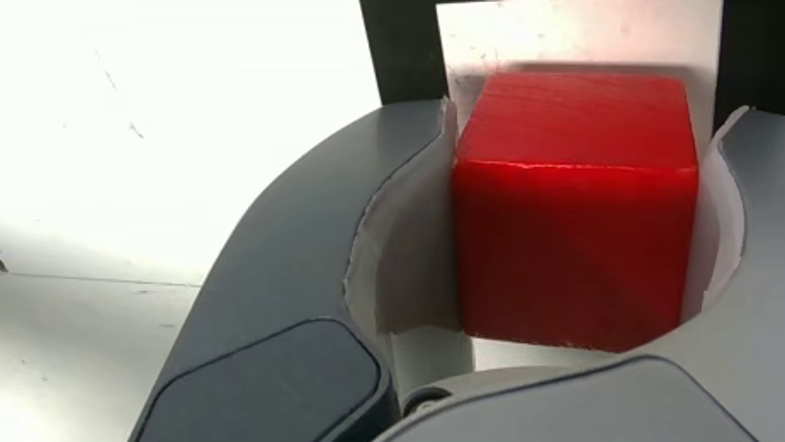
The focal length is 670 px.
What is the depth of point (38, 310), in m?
0.253
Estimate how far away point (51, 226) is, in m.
0.223
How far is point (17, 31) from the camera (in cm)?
18.0
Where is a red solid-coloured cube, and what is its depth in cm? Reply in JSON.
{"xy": [576, 169], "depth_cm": 11.0}
